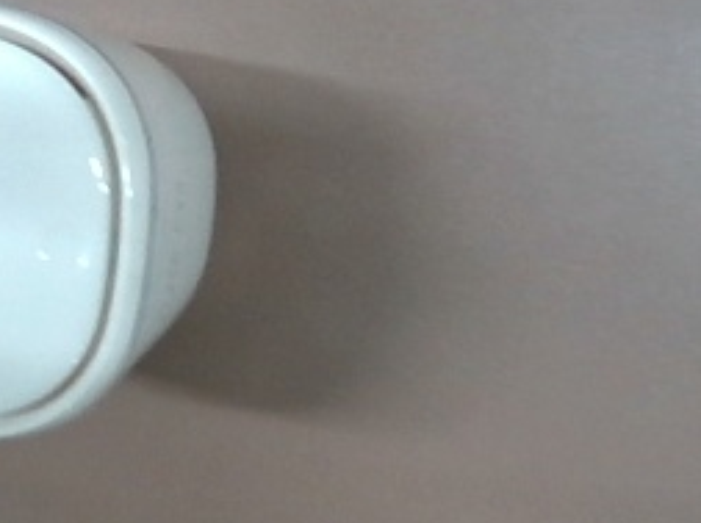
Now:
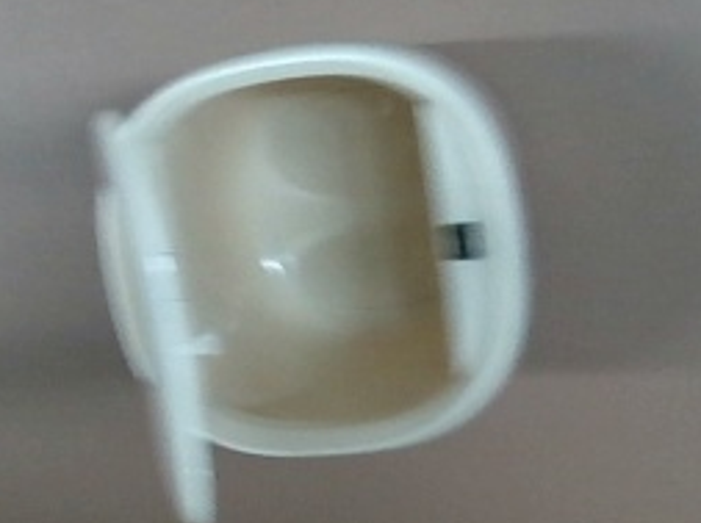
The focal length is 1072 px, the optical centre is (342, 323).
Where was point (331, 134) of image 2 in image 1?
hidden
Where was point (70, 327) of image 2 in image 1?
out of view
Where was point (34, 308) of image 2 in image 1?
out of view
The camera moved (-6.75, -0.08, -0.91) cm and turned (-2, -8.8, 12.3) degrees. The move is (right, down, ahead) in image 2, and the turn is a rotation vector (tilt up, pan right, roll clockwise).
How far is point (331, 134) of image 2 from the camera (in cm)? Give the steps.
Match in image 1: hidden, so can't triangulate
Depth ≈ 45.4 cm
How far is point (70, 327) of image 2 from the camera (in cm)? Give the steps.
Match in image 1: out of view, so can't triangulate
Depth ≈ 51.1 cm
